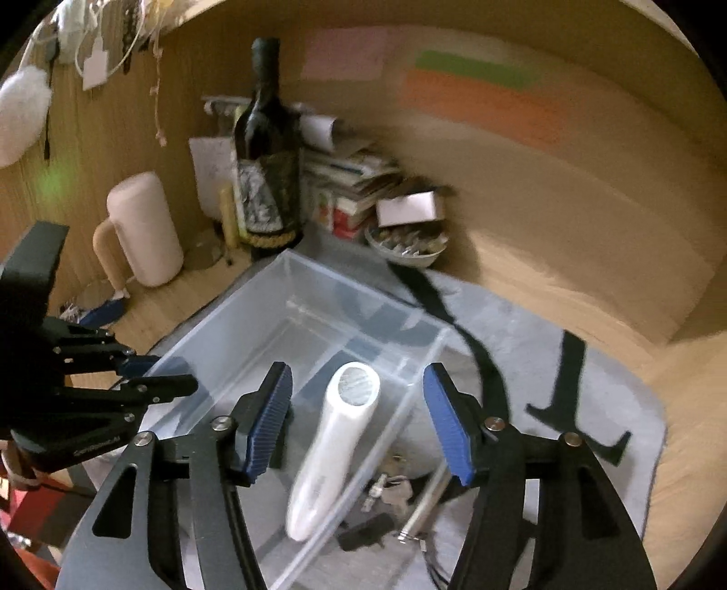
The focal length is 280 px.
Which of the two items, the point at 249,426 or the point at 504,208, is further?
the point at 504,208

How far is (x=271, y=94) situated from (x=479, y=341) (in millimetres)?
349

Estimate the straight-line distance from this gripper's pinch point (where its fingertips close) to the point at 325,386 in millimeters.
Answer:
127

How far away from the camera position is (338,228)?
35.7cm

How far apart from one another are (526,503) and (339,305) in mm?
261

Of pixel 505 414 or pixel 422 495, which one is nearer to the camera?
pixel 422 495

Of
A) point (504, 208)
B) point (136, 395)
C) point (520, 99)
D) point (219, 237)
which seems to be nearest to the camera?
point (136, 395)

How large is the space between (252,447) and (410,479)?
17.7cm

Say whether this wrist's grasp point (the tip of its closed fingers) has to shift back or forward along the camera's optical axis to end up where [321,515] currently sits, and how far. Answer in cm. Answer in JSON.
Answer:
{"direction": "forward", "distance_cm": 2.2}

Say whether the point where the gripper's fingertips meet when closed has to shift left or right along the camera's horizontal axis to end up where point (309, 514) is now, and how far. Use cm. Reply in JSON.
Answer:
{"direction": "left", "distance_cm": 3.4}

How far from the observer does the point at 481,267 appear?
389mm

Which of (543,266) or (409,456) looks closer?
(409,456)

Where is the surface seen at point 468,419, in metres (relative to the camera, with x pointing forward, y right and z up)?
(0.078, 0.035, -0.037)

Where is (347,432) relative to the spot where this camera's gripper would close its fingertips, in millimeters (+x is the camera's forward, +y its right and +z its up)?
(59, -8, -59)

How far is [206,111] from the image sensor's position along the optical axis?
29.9cm

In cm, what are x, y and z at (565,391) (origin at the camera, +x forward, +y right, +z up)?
(24.5, 24.1, -10.3)

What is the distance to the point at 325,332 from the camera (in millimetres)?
285

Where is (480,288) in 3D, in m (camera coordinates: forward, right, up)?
(0.350, 0.166, 0.018)

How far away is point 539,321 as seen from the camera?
0.32m

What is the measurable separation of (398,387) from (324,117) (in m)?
0.29

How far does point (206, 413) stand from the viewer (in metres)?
0.21

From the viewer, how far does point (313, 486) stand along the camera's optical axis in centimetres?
16.2

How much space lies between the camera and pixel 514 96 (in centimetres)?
22.4

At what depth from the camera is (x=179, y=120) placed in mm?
285

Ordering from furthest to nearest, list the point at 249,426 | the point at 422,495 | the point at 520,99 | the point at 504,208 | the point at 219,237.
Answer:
the point at 219,237, the point at 504,208, the point at 520,99, the point at 422,495, the point at 249,426

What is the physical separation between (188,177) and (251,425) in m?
0.43

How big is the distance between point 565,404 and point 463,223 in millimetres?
276
